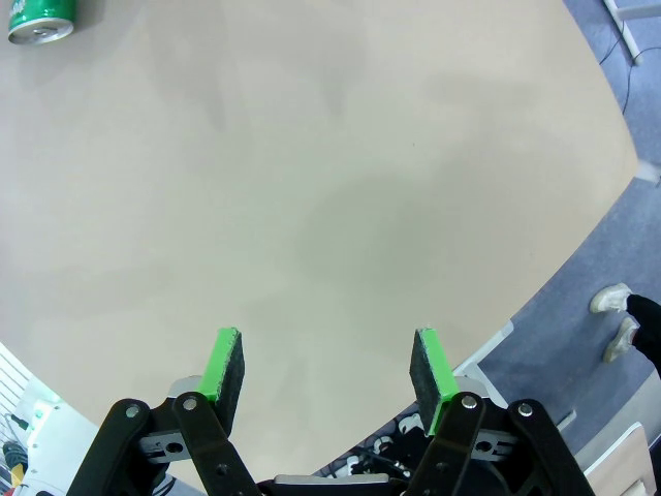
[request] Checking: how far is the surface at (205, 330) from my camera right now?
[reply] About 27.7 centimetres
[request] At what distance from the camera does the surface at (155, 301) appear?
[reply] About 26.3 centimetres
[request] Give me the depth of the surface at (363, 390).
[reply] About 31.7 centimetres
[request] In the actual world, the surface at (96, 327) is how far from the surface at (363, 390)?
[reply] About 23.7 centimetres
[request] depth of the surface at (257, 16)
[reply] About 21.2 centimetres
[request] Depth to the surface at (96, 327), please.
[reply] About 26.1 centimetres
